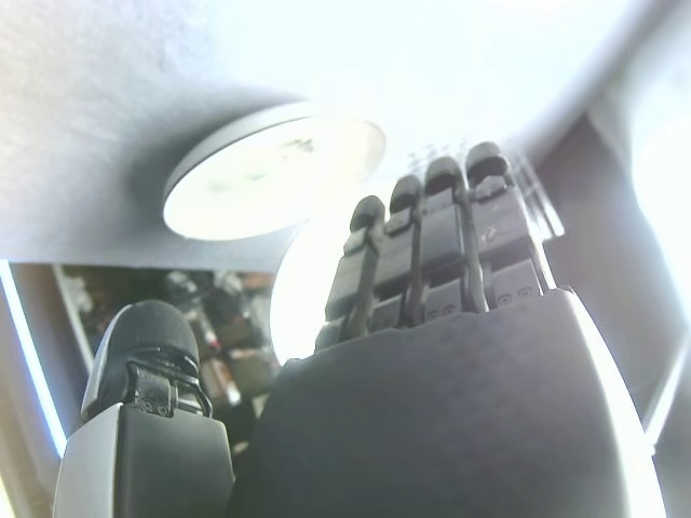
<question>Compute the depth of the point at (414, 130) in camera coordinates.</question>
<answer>roughly 36.3 cm</answer>
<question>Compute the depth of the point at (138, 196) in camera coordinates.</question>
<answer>roughly 26.7 cm</answer>
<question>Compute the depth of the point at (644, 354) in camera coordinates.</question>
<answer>roughly 65.4 cm</answer>
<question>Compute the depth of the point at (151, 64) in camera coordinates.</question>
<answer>roughly 16.7 cm</answer>
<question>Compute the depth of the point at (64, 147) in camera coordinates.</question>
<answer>roughly 19.0 cm</answer>
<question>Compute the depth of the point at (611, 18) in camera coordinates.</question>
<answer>roughly 33.2 cm</answer>
